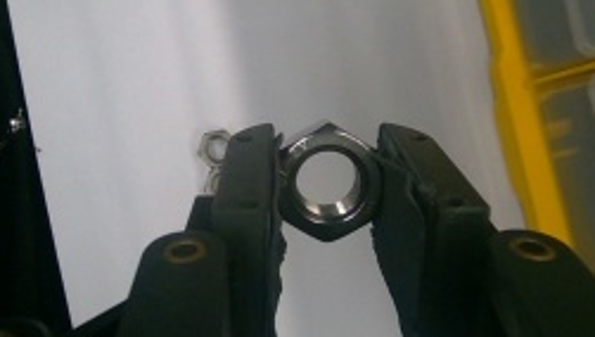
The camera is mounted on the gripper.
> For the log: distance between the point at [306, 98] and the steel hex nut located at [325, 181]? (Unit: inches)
2.0 inches
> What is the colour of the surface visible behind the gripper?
The surface is pale grey to white.
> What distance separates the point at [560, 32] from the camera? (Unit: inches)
10.0 inches
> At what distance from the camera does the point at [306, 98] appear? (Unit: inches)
12.0 inches
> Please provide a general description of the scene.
Two dark gripper fingers are positioned on either side of a large metallic hex nut. Smaller metallic nuts are partly hidden behind the left finger. A yellow-edged object with dark grey sections stands along the right side, and a dark area borders the left.
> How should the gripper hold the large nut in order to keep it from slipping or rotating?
The fingers should press evenly against two opposite sides of the nut, preferably on its parallel flat faces.
